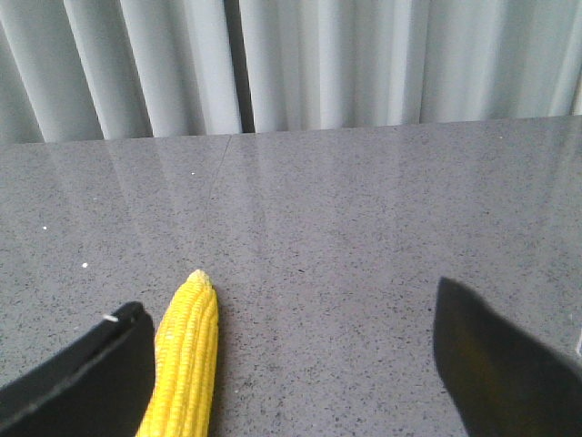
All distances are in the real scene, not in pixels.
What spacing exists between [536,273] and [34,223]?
0.57 metres

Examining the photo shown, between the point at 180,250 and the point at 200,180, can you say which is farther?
the point at 200,180

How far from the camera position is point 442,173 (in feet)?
1.97

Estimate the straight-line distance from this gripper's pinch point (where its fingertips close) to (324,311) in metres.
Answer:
0.29

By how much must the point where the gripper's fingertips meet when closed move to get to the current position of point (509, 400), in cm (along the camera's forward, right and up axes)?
(-3.4, 3.7, -0.3)

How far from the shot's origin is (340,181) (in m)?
0.60

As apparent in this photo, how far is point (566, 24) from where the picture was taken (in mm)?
661

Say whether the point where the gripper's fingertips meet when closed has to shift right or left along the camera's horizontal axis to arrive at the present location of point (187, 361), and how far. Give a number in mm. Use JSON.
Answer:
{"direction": "left", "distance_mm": 72}

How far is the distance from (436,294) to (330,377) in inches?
5.23

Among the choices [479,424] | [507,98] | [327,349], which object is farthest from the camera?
[507,98]

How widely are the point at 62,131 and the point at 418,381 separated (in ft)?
2.35

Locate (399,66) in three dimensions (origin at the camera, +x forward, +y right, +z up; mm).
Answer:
(695, 172, 218)

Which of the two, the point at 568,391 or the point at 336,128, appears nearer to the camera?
the point at 568,391

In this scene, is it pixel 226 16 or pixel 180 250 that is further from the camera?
pixel 226 16

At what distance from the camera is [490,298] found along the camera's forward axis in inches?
15.80

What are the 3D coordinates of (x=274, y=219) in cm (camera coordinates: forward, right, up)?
(53.2, -1.7, -1.4)

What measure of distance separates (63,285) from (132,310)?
1.317ft

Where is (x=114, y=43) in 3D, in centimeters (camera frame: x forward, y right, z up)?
(71.7, -27.6, 26.1)

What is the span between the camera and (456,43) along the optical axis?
0.68m

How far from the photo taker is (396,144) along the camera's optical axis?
2.255 feet

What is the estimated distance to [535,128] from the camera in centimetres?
69.8

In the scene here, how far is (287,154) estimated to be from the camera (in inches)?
26.85

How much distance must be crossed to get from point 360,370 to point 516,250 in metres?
0.22

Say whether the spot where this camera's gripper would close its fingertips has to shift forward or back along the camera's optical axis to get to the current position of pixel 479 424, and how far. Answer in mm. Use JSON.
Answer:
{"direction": "back", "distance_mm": 21}

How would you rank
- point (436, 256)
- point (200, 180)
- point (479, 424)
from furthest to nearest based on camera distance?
point (200, 180) > point (436, 256) > point (479, 424)

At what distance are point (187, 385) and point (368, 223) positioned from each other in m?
0.29

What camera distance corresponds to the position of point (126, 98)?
76.6 cm
